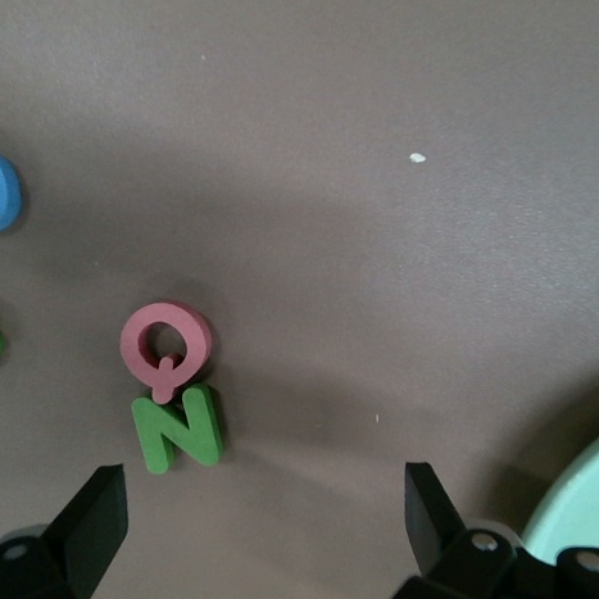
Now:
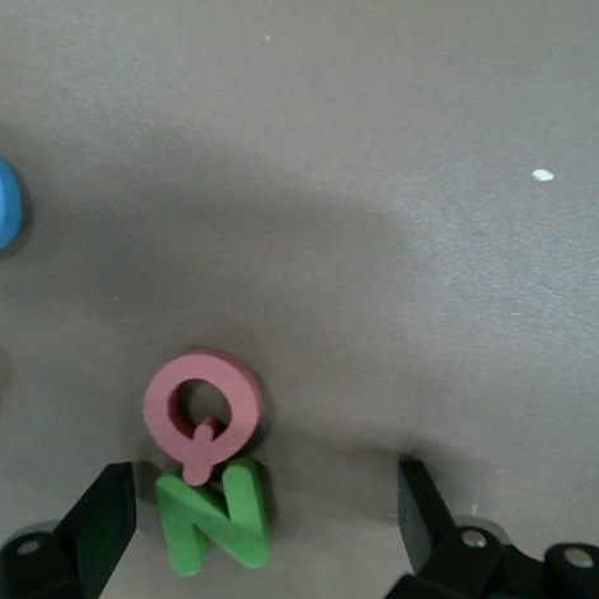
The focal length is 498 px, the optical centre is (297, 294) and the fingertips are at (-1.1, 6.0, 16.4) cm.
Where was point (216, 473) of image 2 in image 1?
[177, 394]
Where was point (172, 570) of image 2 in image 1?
[147, 469]
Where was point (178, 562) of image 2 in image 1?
[151, 462]
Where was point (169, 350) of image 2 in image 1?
[139, 301]
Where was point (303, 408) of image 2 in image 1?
[244, 345]
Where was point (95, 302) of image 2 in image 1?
[80, 266]
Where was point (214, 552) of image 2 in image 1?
[178, 454]
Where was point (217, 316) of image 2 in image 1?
[175, 274]
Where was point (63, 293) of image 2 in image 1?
[55, 260]
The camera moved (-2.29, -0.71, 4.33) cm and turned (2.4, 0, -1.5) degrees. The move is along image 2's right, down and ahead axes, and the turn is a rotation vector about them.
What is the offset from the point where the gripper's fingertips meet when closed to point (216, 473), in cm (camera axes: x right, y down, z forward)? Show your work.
Same point in image 1: (177, 394)
Lens distortion: small
With the camera's turn undone = (177, 394) rotated by (-2.4, 0, 1.5) degrees = (173, 413)
Parallax in y = 413 - 473 = -60 px
Pixels from centre = 413 - 294 = 119 px
Depth = (focal length · move down - pixels from centre · move ahead) / parallax = (498 · (-0.71) - 119 · 4.33) / (-60) = (-353.58 - 515.27) / (-60) = -868.85 / (-60) = 14.5 cm
Right of the camera = (x - centre x) · depth / focal length = (216 - 297) · 14.5 / 498 = -2.4 cm
Down from the camera = (y - centre y) · depth / focal length = (473 - 294) · 14.5 / 498 = 5.2 cm
Offset = (right, down, depth) - fingertips = (-2.4, 5.2, 14.5) - (-1.1, 6.0, 16.4) = (-1.3, -0.8, -1.9) cm
Between the fingers? yes
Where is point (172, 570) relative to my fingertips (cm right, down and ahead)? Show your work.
Same point in image 1: (147, 469)
Lens distortion: small
With the camera's turn undone = (147, 469) rotated by (-2.4, 0, 1.5) degrees = (140, 489)
Parallax in y = 489 - 570 = -81 px
Pixels from centre = 489 - 294 = 195 px
Depth = (focal length · move down - pixels from centre · move ahead) / parallax = (498 · (-0.71) - 195 · 4.33) / (-81) = (-353.58 - 844.35) / (-81) = -1197.93 / (-81) = 14.8 cm
Right of the camera = (x - centre x) · depth / focal length = (172 - 297) · 14.8 / 498 = -3.7 cm
Down from the camera = (y - centre y) · depth / focal length = (570 - 294) · 14.8 / 498 = 8.2 cm
Offset = (right, down, depth) - fingertips = (-3.7, 8.2, 14.8) - (-1.1, 6.0, 16.4) = (-2.6, 2.2, -1.6) cm
Between the fingers? no
